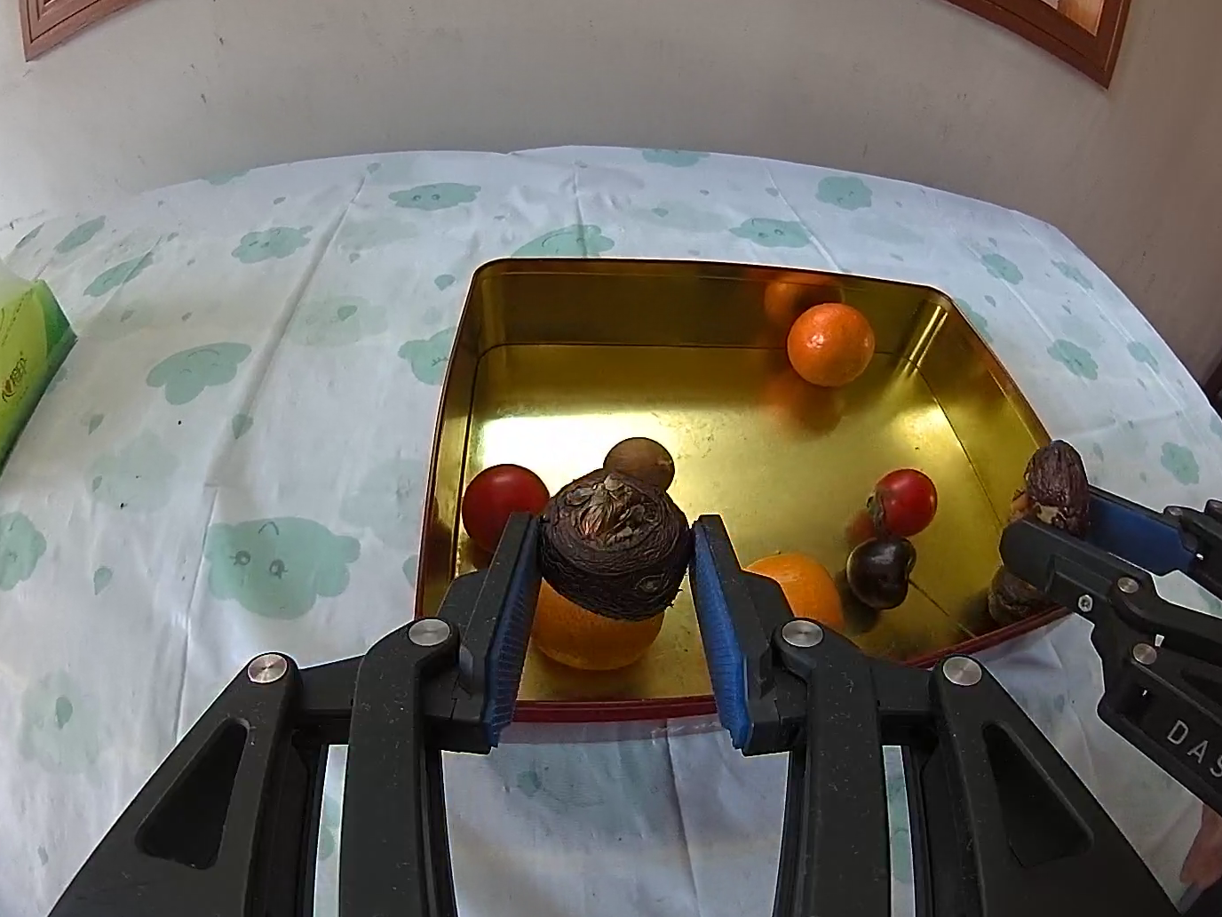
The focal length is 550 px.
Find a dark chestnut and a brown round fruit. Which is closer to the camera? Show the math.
Dark chestnut: at (878, 564), depth ≈ 16.7 cm
Brown round fruit: at (637, 457), depth ≈ 19.0 cm
Comparison: 16.7 < 19.0
Closer: dark chestnut
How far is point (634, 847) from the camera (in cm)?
11.5
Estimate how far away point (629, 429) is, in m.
0.23
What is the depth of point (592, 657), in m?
0.14
